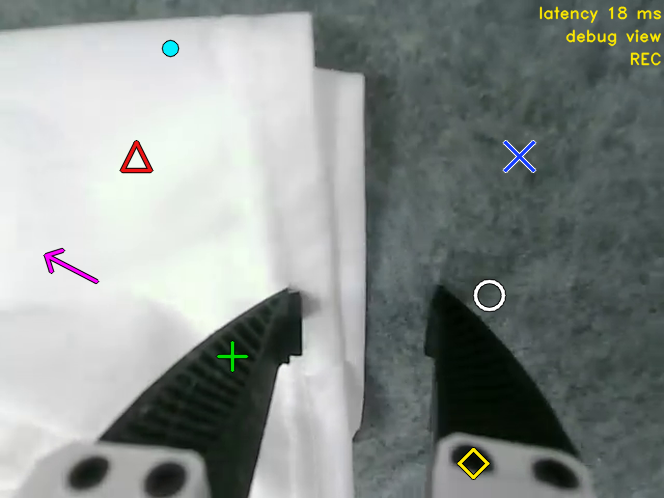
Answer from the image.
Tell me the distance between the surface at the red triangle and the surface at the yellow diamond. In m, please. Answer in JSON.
{"answer_m": 0.092}

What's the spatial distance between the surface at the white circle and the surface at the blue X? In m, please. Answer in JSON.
{"answer_m": 0.036}

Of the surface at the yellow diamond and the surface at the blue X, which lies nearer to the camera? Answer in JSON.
{"answer": "surface at the yellow diamond"}

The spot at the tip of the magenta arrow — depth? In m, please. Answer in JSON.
{"answer_m": 0.121}

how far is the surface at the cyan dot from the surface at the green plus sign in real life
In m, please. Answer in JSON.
{"answer_m": 0.065}

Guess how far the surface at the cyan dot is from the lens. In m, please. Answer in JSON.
{"answer_m": 0.097}

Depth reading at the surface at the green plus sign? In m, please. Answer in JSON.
{"answer_m": 0.100}

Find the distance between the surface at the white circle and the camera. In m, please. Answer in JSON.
{"answer_m": 0.120}

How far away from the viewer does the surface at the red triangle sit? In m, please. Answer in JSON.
{"answer_m": 0.107}

